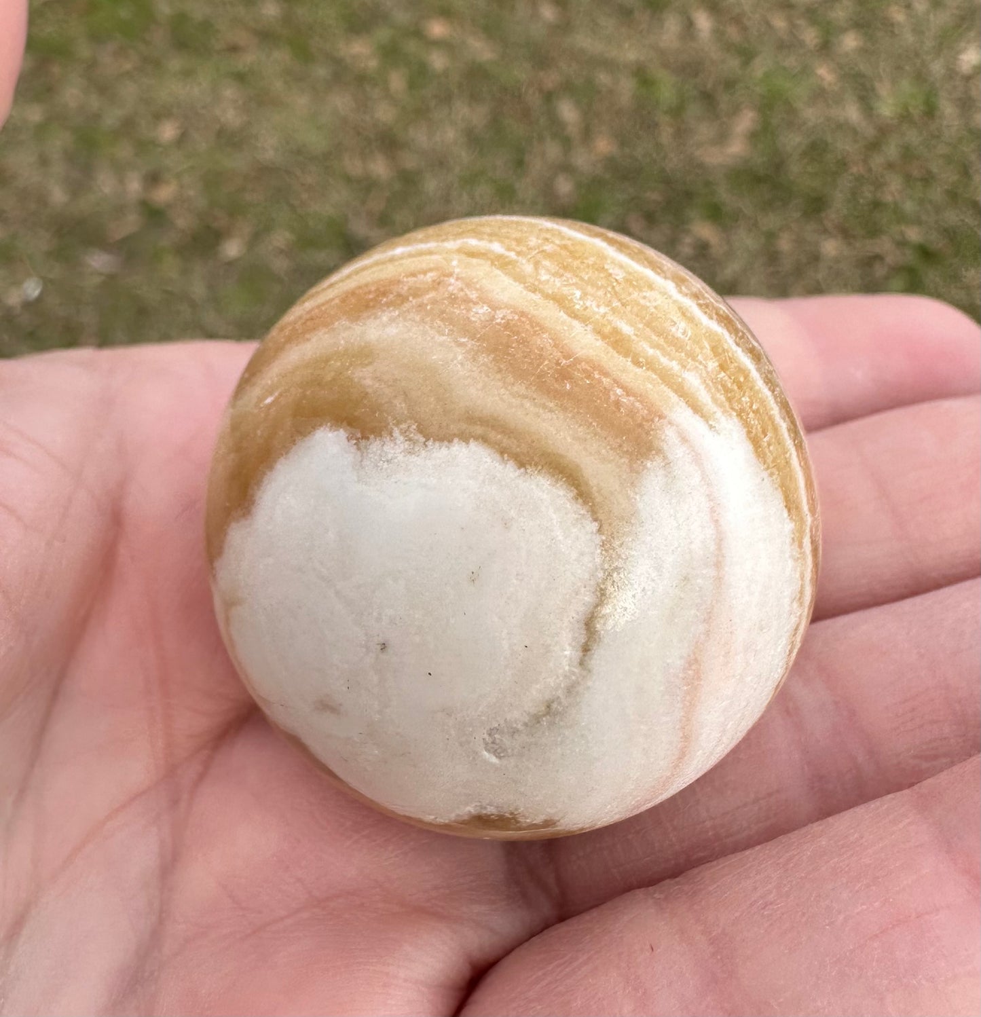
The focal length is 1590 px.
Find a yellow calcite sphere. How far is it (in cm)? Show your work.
Position in the image: (512, 527)
Endpoints: (421, 232), (604, 822)
Apparent span = sqrt((604 - 421)^2 + (822 - 232)^2) = 618 px
True span: about 5.0 cm
Depth = focal length * true span / apparent span = 1590 * 5.0 / 618 = 12.9 cm
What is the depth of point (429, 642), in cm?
12.5
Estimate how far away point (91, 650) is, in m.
0.160
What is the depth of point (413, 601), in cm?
12.5
